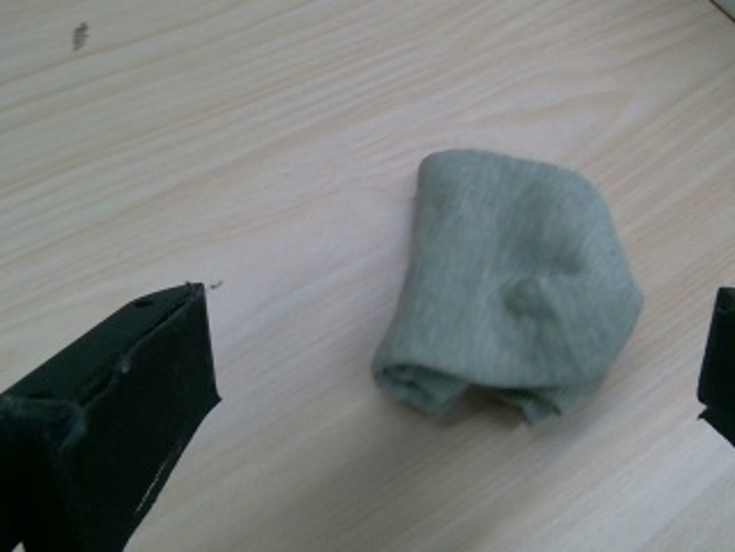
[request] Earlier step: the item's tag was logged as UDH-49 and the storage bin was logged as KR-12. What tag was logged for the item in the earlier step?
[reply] The item's tag was logged as UDH-49.
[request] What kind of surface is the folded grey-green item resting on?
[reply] A light wood-look surface
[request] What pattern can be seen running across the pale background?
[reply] Streaky lines of wood grain run across it.
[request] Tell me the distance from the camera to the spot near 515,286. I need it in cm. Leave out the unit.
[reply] 14.5
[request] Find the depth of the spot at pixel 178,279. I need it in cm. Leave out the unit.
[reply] 17.8
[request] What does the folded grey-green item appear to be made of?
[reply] Soft fabric
